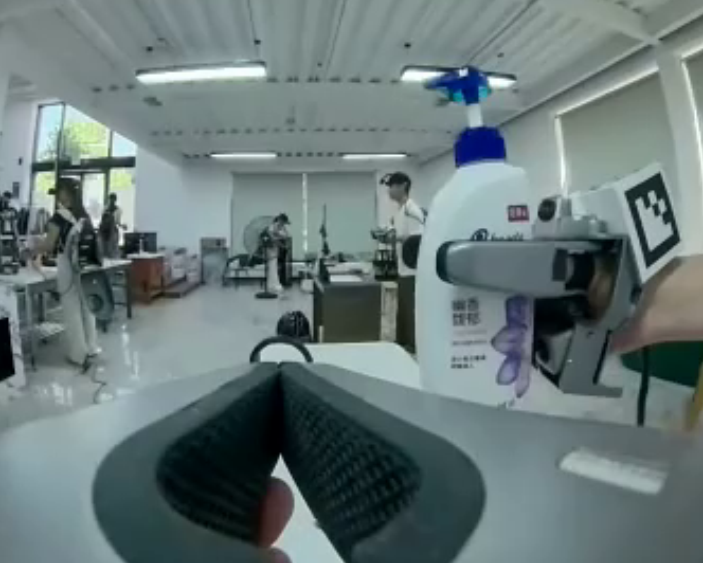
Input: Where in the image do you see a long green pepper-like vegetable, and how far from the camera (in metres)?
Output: I can't see the long green pepper-like vegetable here.
Input: How far away does the bottle sit from the point where this was shot? Roughly is fine.
Output: Close to 0.2 meters.
Input: How far does the spot at pixel (286, 172) lie from the point of view of this shot? Roughly is fine.
Output: Roughly 4.4 meters.
Input: Does the spot at pixel (409, 123) fall at a range of less than 7.4 meters from the camera? Reply YES or NO.
Output: YES.
